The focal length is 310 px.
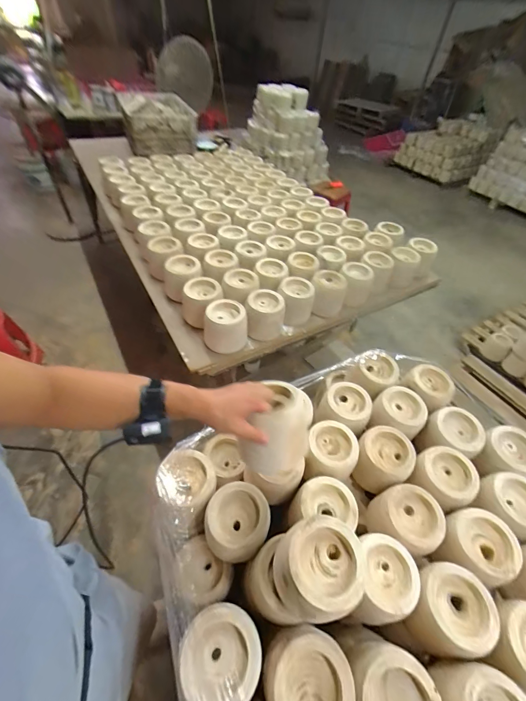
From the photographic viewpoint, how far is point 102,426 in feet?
1.524

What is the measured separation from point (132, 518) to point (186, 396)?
1.013 metres

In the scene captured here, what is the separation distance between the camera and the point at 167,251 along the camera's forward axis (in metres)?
1.126

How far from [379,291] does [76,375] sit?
3.567ft

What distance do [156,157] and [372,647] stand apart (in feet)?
6.701

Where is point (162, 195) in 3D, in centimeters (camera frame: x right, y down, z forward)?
(-45.0, -69.5, 137.3)

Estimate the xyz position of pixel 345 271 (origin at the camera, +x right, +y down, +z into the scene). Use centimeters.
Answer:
(31.0, -29.7, 115.3)

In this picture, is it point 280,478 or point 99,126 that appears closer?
point 280,478

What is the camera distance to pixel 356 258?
1.232 m

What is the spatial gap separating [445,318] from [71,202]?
108.98 inches

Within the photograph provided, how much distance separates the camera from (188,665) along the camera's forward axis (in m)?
0.485

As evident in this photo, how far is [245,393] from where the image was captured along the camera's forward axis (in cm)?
52.9

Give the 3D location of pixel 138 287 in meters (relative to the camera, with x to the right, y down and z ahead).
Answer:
(-0.773, -0.394, 1.926)

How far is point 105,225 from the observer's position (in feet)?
7.355

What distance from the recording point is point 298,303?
1119mm

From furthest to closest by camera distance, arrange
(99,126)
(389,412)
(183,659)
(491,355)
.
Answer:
1. (99,126)
2. (491,355)
3. (389,412)
4. (183,659)

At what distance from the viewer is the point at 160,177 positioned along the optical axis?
1.473 meters

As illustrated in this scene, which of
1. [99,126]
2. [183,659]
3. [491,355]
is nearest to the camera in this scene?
[183,659]

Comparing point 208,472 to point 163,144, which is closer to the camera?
point 208,472

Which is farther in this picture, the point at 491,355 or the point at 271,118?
the point at 271,118

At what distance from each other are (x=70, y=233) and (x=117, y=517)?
2.084m

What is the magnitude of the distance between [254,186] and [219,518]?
148.5cm

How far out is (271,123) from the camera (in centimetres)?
228.1
